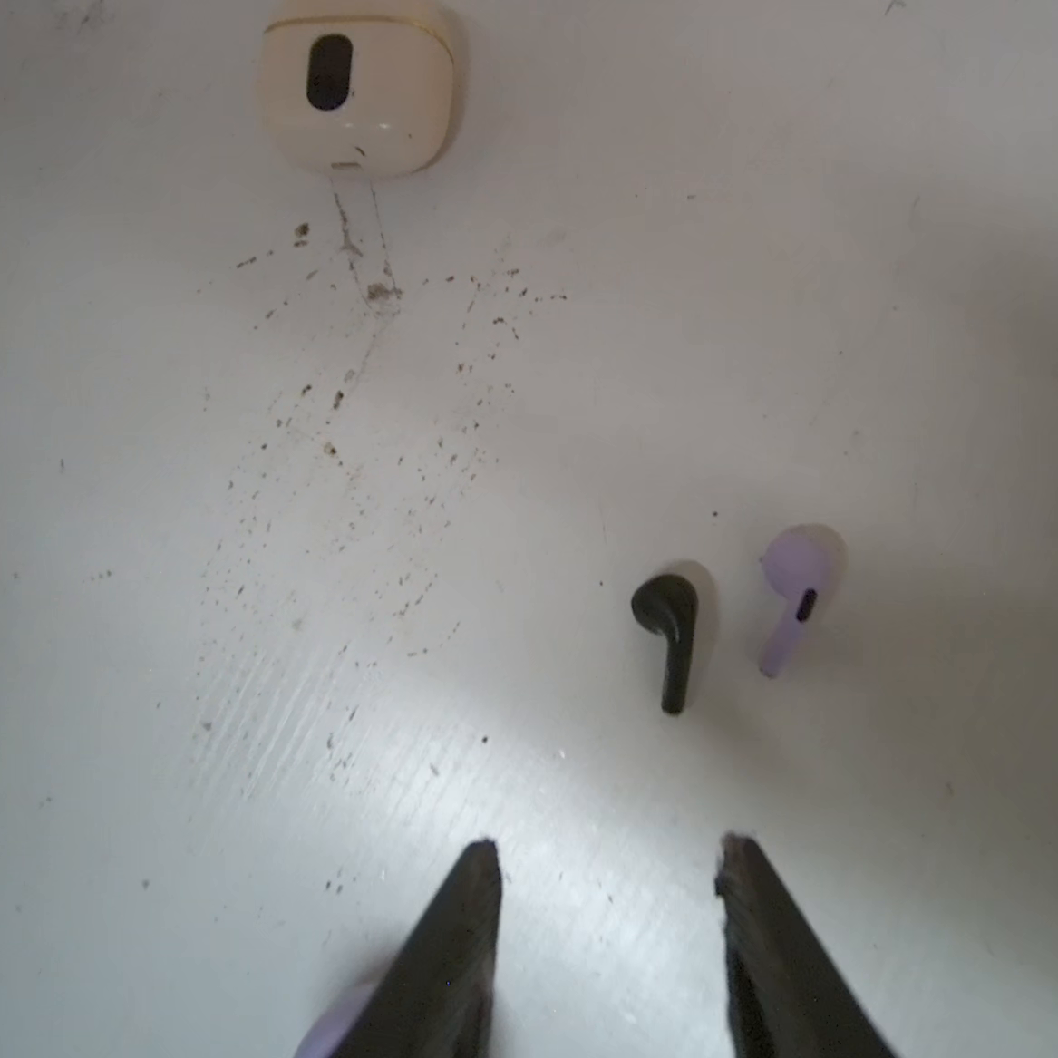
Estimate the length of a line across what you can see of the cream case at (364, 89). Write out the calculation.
True size ~ 5.4 cm
Edge pixels: (257, 89), (461, 89)
Size in pixels = 461 - 257 = 204 px
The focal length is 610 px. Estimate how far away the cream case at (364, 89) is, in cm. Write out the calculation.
Depth = focal length * true size / size in pixels = 610 * 5.4 / 204 = 16.1 cm
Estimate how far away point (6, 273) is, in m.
0.195
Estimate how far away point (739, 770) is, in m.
0.153
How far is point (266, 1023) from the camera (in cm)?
16.3
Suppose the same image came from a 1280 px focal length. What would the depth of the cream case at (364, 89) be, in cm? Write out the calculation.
Depth = focal length * true size / size in pixels = 1280 * 5.4 / 204 = 33.9 cm
